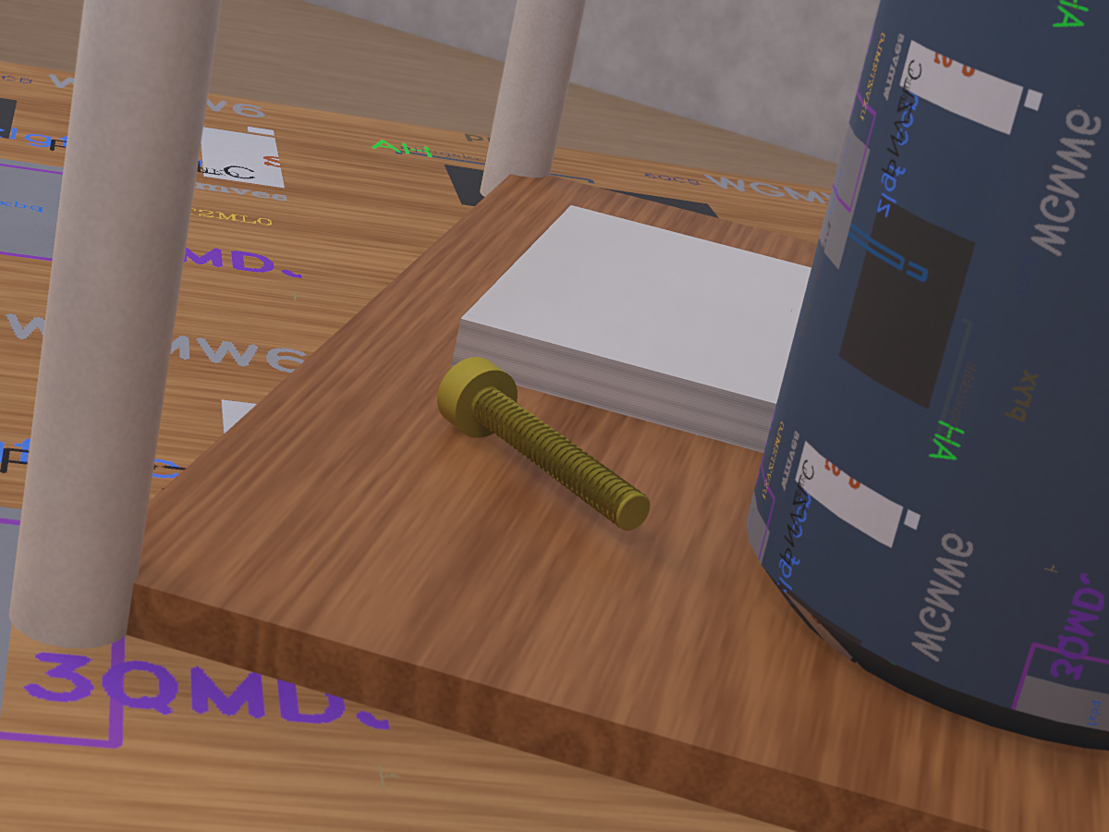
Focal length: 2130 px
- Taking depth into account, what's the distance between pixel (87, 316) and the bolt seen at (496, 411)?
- 90 millimetres
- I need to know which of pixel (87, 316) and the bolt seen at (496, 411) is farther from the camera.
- The bolt seen at (496, 411)
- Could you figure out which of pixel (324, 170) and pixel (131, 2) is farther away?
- Pixel (324, 170)
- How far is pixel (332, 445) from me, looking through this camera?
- 315 millimetres
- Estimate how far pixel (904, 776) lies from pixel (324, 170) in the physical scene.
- 259 millimetres
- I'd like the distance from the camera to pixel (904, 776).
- 257 millimetres
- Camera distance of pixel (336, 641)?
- 259 millimetres
